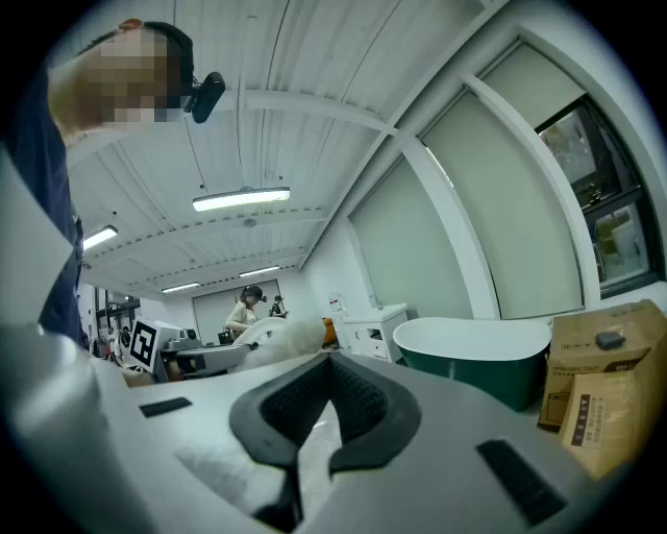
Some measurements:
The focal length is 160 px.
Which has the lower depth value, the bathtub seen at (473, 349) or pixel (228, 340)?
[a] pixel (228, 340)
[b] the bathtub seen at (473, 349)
b
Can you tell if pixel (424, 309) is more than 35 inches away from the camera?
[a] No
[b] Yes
b
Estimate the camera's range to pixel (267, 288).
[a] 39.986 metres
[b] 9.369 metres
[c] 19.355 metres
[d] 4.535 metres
d
